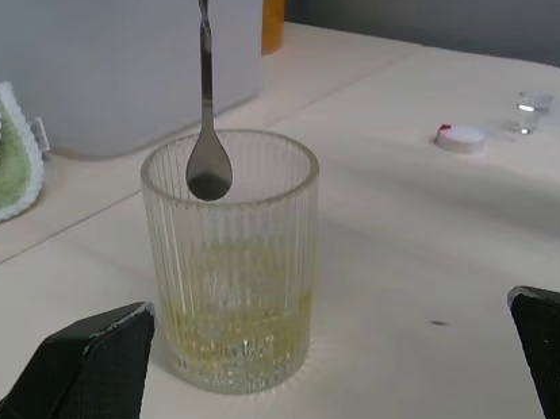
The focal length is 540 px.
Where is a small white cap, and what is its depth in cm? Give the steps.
Position in the image: (456, 138)
Edge pixels: (437, 136), (484, 142)
Size in the image = sqrt((484 - 437)^2 + (142 - 136)^2) = 47 px
Real size: about 3.7 cm
Depth = focal length * real size / size in the image = 540 * 3.7 / 47 = 42.5 cm
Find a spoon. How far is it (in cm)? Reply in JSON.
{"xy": [210, 169], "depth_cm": 22.4}
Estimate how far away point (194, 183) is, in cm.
22.2
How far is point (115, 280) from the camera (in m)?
0.301
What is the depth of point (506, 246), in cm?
32.8
